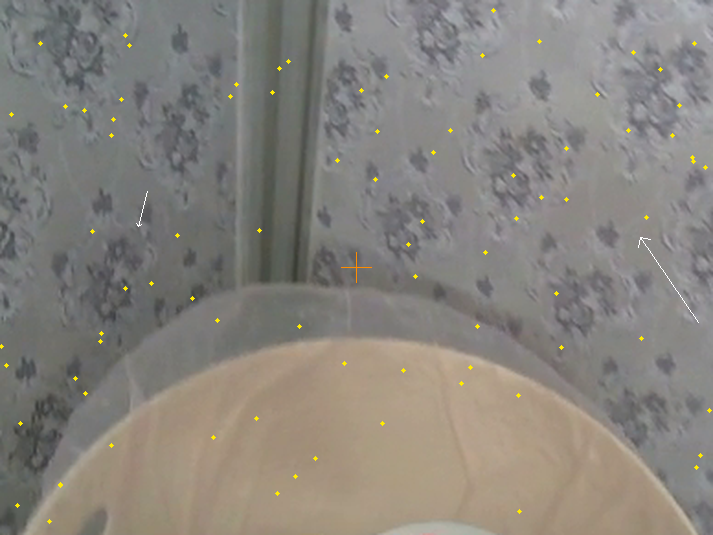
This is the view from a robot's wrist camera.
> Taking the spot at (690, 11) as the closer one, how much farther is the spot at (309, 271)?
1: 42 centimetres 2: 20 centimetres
2: 20 centimetres
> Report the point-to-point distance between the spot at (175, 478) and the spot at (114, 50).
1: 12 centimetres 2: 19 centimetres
2: 19 centimetres
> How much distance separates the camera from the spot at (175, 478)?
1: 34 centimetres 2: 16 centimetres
1: 34 centimetres
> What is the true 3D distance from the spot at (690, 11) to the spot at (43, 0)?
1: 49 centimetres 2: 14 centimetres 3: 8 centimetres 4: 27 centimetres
4: 27 centimetres
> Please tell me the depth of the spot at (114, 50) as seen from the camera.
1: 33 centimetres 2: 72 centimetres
1: 33 centimetres
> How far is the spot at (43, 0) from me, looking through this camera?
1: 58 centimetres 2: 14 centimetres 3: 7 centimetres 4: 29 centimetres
4: 29 centimetres
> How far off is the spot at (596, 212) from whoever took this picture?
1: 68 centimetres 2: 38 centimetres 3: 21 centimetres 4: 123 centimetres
2: 38 centimetres
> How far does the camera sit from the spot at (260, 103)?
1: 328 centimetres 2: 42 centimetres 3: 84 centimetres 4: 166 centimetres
2: 42 centimetres
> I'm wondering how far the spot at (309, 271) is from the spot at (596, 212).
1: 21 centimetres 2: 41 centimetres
1: 21 centimetres
